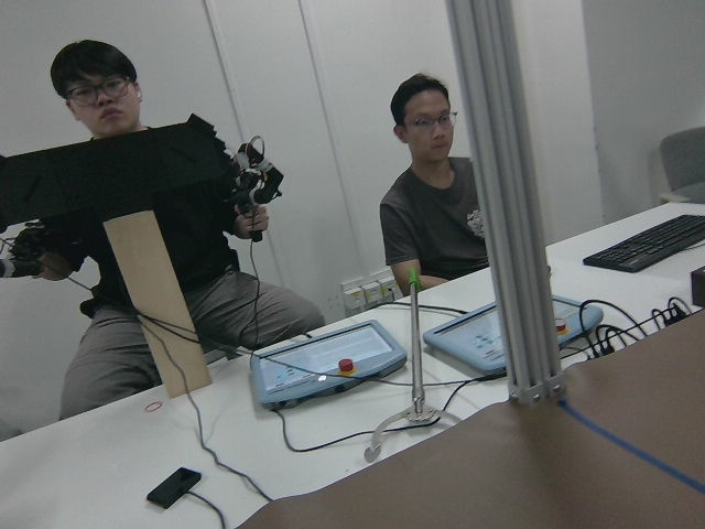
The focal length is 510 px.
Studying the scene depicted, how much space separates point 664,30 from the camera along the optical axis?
2.290 meters

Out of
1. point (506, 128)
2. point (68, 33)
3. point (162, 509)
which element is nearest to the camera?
point (506, 128)

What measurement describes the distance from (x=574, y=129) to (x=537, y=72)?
32.9 centimetres

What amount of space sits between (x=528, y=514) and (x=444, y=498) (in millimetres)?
81

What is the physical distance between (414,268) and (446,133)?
426mm

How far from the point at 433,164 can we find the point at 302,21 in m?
1.149

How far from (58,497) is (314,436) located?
16.59 inches

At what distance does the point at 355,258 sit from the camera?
2603 millimetres

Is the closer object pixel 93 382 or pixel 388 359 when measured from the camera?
pixel 388 359

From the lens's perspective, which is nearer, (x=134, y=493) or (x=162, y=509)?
(x=162, y=509)

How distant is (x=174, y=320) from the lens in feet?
3.387

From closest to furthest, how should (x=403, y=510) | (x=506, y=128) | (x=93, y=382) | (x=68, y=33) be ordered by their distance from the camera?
1. (x=403, y=510)
2. (x=506, y=128)
3. (x=93, y=382)
4. (x=68, y=33)

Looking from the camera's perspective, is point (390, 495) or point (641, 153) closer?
point (390, 495)

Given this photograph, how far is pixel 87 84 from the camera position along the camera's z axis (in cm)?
107.2

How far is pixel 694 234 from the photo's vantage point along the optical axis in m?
1.298

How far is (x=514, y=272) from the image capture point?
0.581m

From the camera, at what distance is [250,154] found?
3.525ft

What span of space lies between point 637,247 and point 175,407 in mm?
1164

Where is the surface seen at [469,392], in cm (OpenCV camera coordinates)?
(19.7, 21.2, 86.1)

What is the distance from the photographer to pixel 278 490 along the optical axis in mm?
717

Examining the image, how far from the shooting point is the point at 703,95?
2445mm

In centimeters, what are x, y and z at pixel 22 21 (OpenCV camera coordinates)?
(-126.0, -93.7, 193.8)

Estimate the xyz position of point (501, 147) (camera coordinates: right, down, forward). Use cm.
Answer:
(16.0, -12.8, 54.8)
